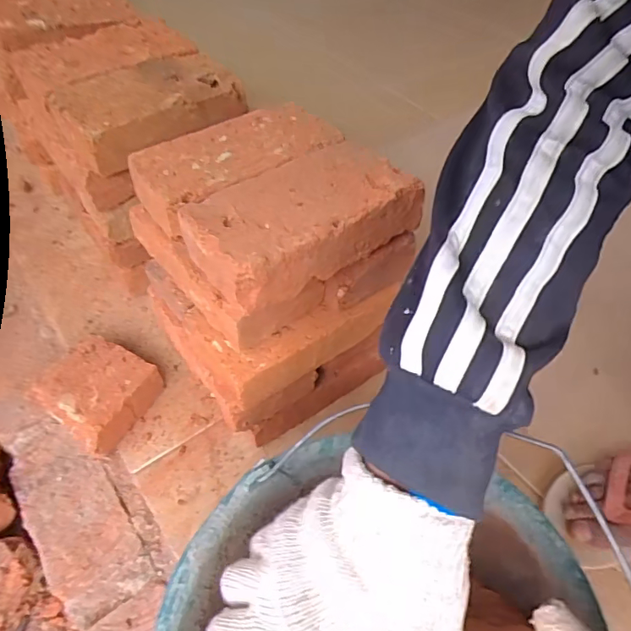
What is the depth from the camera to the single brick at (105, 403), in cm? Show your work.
Edges: (153, 364), (77, 442)
True size across the view ≈ 12.1 cm
Size in the image = √((153 − 77)² + (442 − 364)²) = 109 px
Focal length ≈ 490 px
Depth = focal length × true size / size in the image = 490 × 12.1 / 109 = 54.4 cm
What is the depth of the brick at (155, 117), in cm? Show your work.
Edges: (56, 135), (233, 76)
True size across the view ≈ 19.7 cm
Size in the image = √((233 − 56)² + (135 − 76)²) = 187 px
Depth = focal length × true size / size in the image = 490 × 19.7 / 187 = 51.6 cm
